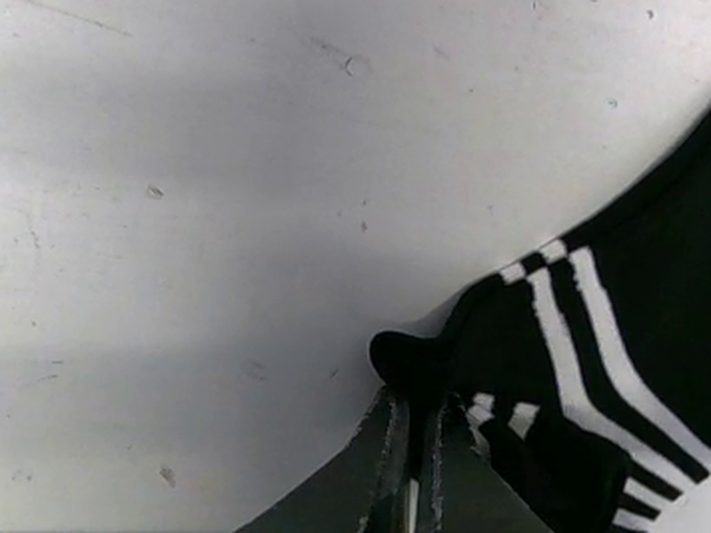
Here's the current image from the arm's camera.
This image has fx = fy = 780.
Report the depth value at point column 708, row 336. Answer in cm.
17.4 cm.
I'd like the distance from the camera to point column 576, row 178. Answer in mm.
149 mm.
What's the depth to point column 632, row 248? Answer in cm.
15.9 cm.
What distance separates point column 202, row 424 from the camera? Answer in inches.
5.5 in.
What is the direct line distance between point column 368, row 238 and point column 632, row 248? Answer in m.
0.059 m.
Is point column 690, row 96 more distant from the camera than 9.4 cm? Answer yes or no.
Yes.
